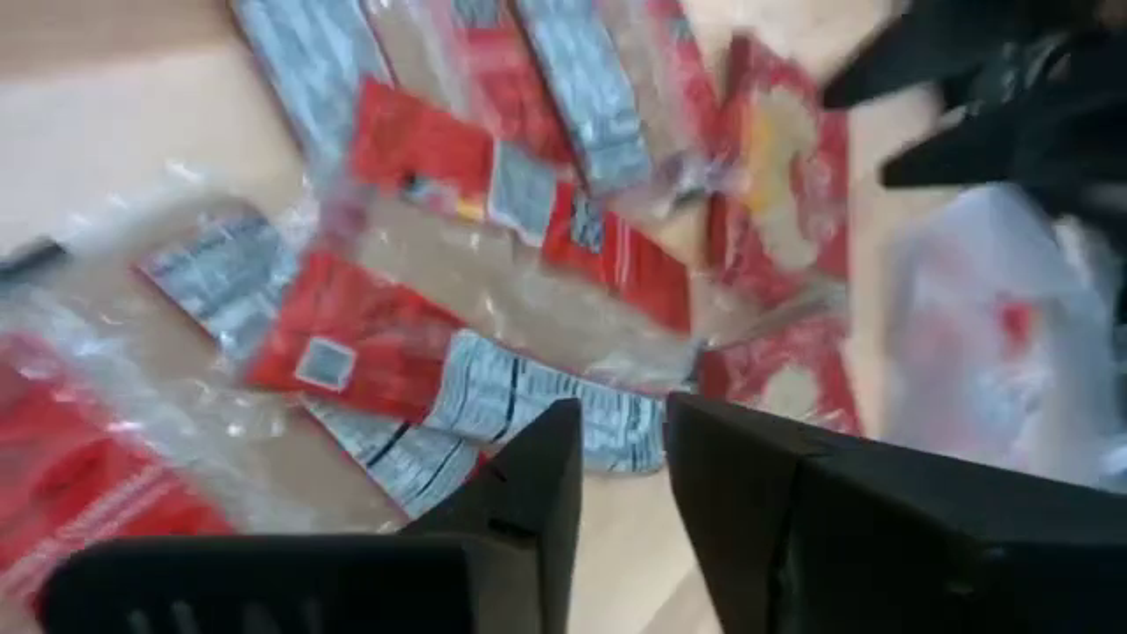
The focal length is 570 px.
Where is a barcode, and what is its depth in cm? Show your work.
Location: (326, 363)
Opposite edges: (303, 356), (351, 374)
Size in pixels = sqrt((351 - 303)^2 + (374 - 356)^2) = 51 px
Real size: about 1.5 cm
Depth = focal length * real size / size in pixels = 570 * 1.5 / 51 = 16.8 cm
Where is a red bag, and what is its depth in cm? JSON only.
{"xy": [777, 222], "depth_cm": 31.9}
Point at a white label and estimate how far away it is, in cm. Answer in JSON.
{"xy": [416, 460], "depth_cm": 19.2}
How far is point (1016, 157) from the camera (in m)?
0.182
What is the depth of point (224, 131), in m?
0.181
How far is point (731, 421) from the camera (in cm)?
8.1
